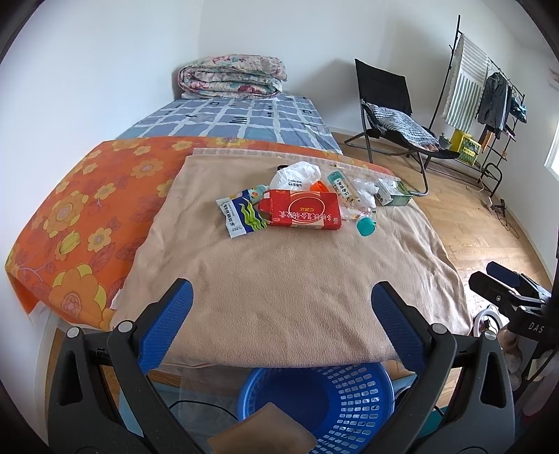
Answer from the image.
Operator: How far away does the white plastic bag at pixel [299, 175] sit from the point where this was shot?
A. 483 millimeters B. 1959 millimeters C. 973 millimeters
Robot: A
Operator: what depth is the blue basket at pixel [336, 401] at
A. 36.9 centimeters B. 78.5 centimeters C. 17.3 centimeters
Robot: A
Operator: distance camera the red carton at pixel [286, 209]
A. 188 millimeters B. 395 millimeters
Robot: B
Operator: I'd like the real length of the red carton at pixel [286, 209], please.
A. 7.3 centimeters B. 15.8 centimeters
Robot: B
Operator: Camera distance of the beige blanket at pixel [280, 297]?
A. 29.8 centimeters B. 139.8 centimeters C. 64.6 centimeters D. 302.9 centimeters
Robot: A
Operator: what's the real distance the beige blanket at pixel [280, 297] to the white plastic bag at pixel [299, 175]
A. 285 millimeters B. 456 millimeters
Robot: A
